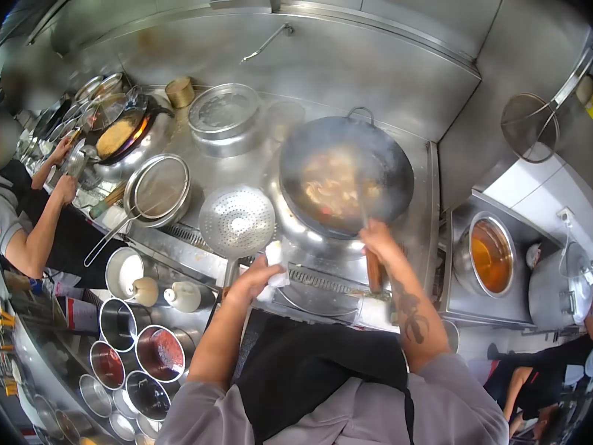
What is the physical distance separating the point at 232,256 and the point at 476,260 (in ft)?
2.71

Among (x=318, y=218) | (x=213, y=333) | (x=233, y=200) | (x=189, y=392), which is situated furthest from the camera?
(x=233, y=200)

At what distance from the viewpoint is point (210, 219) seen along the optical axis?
0.76 metres

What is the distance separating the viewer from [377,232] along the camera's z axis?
1.547 feet

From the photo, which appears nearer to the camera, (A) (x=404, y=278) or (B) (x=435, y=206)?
(A) (x=404, y=278)

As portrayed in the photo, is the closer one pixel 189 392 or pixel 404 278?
pixel 189 392

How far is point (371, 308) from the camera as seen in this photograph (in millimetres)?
656

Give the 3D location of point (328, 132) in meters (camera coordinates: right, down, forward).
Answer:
(0.104, -0.293, 0.707)

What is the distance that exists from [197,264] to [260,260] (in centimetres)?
30.4

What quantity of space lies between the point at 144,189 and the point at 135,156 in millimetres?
296

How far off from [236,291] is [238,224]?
1.168 feet

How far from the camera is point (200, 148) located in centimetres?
90.5

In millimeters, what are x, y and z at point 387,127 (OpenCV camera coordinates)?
(452, -467, 1002)

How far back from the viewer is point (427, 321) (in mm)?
351

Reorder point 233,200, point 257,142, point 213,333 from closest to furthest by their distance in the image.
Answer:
point 213,333 < point 233,200 < point 257,142

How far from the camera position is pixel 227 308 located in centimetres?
45.4

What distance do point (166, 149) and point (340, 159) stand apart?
806mm

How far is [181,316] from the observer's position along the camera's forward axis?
2.084 feet

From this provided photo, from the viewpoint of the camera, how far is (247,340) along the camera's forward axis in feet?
4.17

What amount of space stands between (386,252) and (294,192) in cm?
32.3

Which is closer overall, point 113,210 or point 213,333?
point 213,333

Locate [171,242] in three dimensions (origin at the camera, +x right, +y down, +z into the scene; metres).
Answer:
(-0.440, 0.074, 0.725)

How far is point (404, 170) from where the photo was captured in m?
0.70
